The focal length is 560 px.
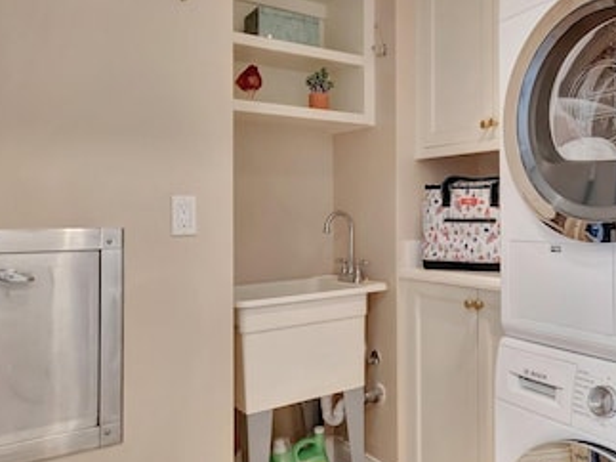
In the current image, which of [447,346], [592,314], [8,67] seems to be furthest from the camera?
[447,346]

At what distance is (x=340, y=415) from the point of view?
7.99 ft

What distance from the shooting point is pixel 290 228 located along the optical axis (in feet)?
8.91

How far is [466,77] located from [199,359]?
1408mm

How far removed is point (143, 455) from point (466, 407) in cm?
107

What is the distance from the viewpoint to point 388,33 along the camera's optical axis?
2380 mm

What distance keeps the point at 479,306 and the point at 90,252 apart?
48.9 inches

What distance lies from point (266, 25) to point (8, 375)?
1532 mm

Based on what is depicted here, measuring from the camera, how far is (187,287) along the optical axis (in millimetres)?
1894

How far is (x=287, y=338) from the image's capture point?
84.8 inches

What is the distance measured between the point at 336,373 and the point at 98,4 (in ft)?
4.93

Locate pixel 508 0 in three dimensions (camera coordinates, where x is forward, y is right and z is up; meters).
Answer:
(1.29, 0.49, 0.56)

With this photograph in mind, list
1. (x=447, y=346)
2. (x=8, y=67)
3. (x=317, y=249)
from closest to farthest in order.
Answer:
(x=8, y=67) < (x=447, y=346) < (x=317, y=249)

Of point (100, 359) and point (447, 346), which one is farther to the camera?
point (447, 346)

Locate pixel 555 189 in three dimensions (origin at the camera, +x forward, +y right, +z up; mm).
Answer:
(1152, 543, 90)

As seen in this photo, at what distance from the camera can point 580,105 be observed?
3.70 ft

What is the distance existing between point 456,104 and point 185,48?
3.31ft

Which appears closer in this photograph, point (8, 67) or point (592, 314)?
point (592, 314)

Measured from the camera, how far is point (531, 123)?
1.23 m

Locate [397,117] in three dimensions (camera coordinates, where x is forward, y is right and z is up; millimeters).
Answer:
(2333, 385, 481)

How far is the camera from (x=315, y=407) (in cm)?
268

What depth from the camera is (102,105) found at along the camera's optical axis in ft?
5.81

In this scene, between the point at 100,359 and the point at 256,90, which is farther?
the point at 256,90
